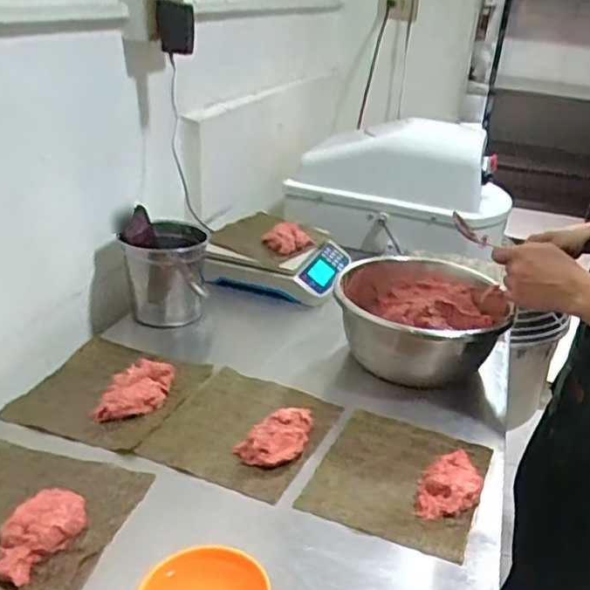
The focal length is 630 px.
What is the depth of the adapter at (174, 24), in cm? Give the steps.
Edge pixels: (170, 0), (171, 56)
Actual size ≈ 8.7 cm
Size in pixels = √((171 − 170)² + (56 − 0)²) = 56 px
Depth = focal length × actual size ÷ size in pixels = 630 × 8.7 ÷ 56 = 97.9 cm
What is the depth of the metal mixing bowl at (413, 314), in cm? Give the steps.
Edge pixels: (342, 321), (513, 321)
Actual size ≈ 26.3 cm
Size in pixels = 513 − 342 = 171 px
Depth = focal length × actual size ÷ size in pixels = 630 × 26.3 ÷ 171 = 96.9 cm
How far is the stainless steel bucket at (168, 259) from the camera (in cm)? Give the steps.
Edge pixels: (142, 206), (142, 325)
Actual size ≈ 18.9 cm
Size in pixels = 325 − 206 = 119 px
Depth = focal length × actual size ÷ size in pixels = 630 × 18.9 ÷ 119 = 100.1 cm
